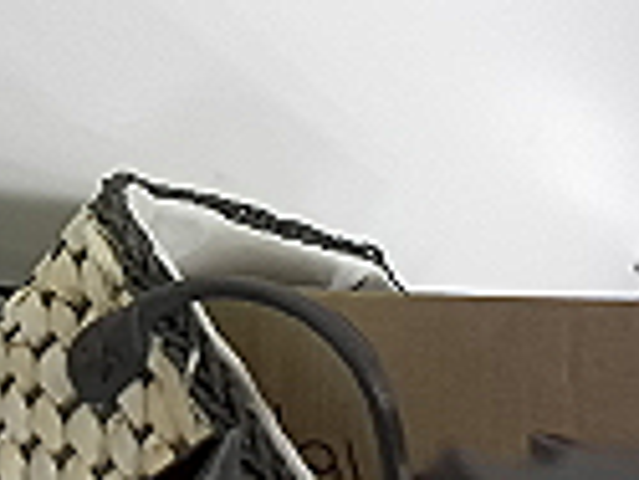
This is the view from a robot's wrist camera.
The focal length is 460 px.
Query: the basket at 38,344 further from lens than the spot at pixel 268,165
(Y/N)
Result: N
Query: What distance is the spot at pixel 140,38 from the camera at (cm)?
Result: 33.0 centimeters
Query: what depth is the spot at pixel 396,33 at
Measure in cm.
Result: 44.2 centimeters
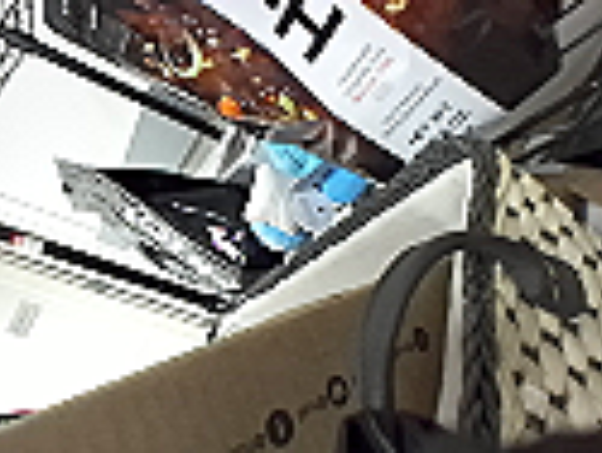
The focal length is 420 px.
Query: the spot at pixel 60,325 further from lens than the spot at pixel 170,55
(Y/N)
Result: Y
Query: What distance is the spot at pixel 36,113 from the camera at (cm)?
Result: 96.1 centimeters
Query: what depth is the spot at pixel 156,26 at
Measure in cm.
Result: 27.3 centimeters
